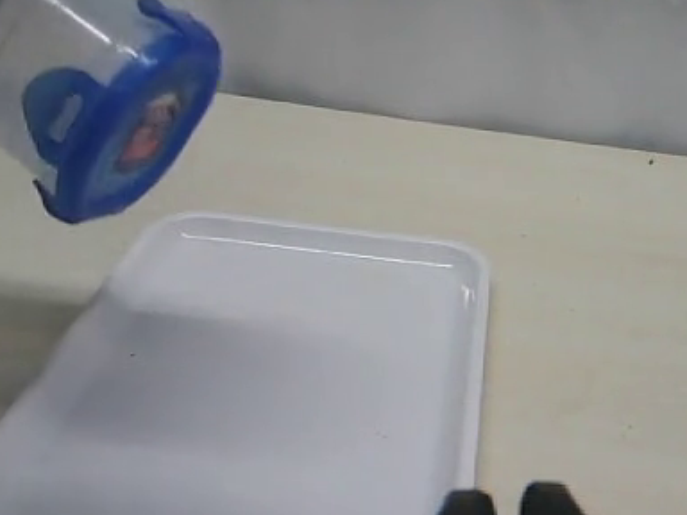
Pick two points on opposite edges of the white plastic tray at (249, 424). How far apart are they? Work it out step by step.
Physical size ≈ 19.5 cm
Edge pixels: (34, 384), (477, 434)
Size in pixels = √((477 - 34)² + (434 - 384)²) = 446 px
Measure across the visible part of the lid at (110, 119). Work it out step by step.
Physical size ≈ 6.2 cm
Edge pixels: (52, 166), (215, 38)
Size in pixels = √((215 - 52)² + (166 - 38)²) = 207 px
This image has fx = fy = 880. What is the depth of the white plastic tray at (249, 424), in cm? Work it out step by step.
Distance = focal length × physical size / size in pixels = 880 × 19.5 / 446 = 38.5 cm
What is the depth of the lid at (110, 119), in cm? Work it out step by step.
Distance = focal length × physical size / size in pixels = 880 × 6.2 / 207 = 26.4 cm
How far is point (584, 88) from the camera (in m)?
0.679
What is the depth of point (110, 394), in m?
0.399
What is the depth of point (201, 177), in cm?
57.9
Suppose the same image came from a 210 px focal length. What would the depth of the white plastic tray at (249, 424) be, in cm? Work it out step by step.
Distance = focal length × physical size / size in pixels = 210 × 19.5 / 446 = 9.2 cm
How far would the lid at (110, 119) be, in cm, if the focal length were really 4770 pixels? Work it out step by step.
Distance = focal length × physical size / size in pixels = 4770 × 6.2 / 207 = 142.9 cm
